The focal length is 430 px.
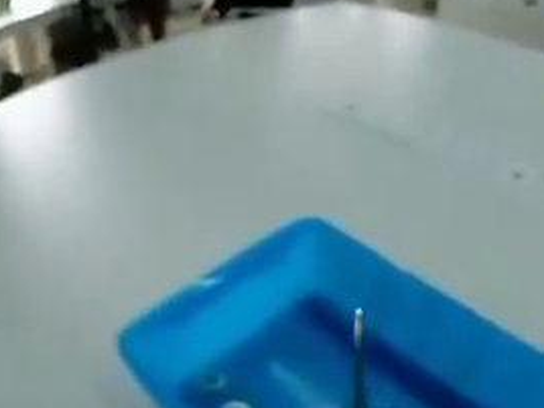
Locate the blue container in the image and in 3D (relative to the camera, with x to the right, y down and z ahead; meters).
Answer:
(478, 354), at (0.091, 0.069, 0.169)

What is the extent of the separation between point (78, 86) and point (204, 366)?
54.2 cm

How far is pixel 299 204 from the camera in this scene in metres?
0.330

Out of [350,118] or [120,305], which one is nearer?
[120,305]

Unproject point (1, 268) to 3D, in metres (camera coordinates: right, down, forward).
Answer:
(-0.215, 0.048, 0.287)

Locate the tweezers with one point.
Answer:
(356,374)

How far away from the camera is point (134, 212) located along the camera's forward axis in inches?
13.18

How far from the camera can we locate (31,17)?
1.608 metres

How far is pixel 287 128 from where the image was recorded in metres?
0.433

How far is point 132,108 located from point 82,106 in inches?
3.50

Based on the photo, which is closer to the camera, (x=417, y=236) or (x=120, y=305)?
(x=120, y=305)

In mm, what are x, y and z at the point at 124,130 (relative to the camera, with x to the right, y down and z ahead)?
(-165, -80, 455)

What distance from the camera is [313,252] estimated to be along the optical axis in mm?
231

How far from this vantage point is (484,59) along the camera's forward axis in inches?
24.97

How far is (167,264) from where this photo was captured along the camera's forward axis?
0.933ft

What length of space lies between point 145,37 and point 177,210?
2.391 meters

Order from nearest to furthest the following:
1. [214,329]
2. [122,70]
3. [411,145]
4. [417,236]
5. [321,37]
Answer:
[214,329]
[417,236]
[411,145]
[122,70]
[321,37]

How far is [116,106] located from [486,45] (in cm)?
65.6

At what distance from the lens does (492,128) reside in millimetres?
425
